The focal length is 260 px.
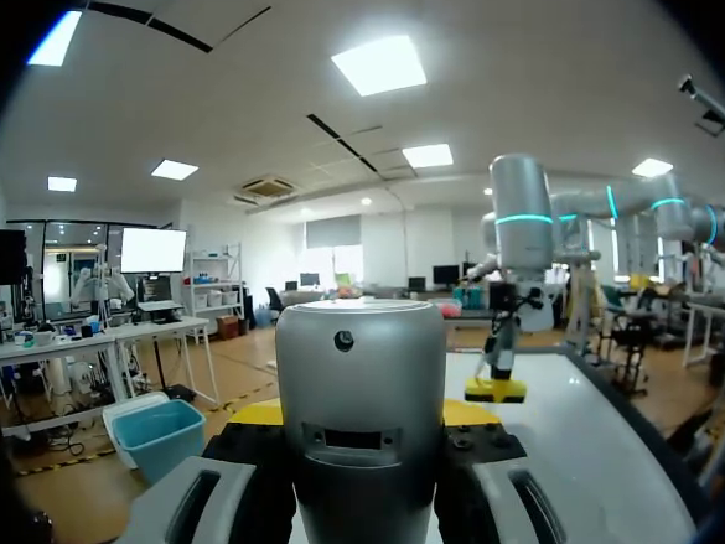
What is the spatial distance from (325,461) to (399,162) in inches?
152.97

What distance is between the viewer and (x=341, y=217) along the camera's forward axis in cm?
552.6

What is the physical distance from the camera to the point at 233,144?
2589 millimetres

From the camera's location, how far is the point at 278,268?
19.064ft

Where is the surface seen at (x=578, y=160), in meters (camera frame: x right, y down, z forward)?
(3.027, -1.658, 2.532)

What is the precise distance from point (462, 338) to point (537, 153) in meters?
2.851

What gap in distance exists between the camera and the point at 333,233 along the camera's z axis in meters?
5.568

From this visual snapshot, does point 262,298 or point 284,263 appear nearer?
point 262,298

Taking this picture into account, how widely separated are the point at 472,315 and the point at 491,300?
1433mm

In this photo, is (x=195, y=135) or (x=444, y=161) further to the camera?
(x=444, y=161)

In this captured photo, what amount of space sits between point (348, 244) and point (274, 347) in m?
2.659

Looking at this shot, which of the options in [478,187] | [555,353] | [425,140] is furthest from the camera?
[478,187]

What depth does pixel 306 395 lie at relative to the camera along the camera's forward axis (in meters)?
0.065

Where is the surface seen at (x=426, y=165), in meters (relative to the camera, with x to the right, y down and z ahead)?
(0.935, -1.581, 3.568)

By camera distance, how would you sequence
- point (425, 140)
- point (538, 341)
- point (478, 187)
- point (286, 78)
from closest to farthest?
point (286, 78) < point (425, 140) < point (538, 341) < point (478, 187)

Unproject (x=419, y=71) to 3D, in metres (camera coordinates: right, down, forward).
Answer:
(0.425, -1.576, 1.569)

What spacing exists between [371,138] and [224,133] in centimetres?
168.5

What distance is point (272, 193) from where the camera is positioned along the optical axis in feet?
14.627

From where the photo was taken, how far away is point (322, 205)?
5112mm

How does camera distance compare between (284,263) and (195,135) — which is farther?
(284,263)

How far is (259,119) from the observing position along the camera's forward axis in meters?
2.201

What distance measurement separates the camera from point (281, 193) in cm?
454.3

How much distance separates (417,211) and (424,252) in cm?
83.5
